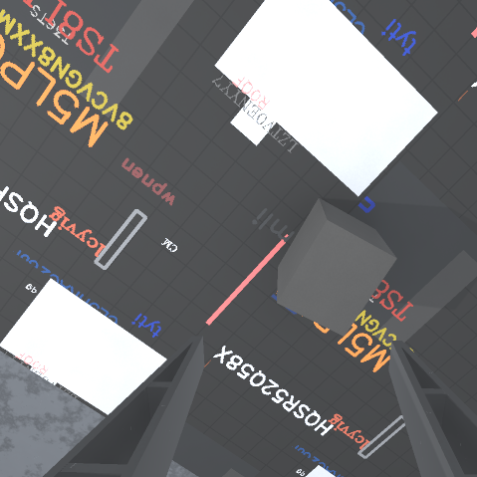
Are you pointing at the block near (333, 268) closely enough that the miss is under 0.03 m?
Yes.

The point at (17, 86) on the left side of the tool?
Yes.

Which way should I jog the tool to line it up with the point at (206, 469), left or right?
Left.

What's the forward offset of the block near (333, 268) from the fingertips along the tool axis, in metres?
0.049 m.

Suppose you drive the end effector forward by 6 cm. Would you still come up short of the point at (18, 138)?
Yes.

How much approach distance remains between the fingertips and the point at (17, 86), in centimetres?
8.6 cm.

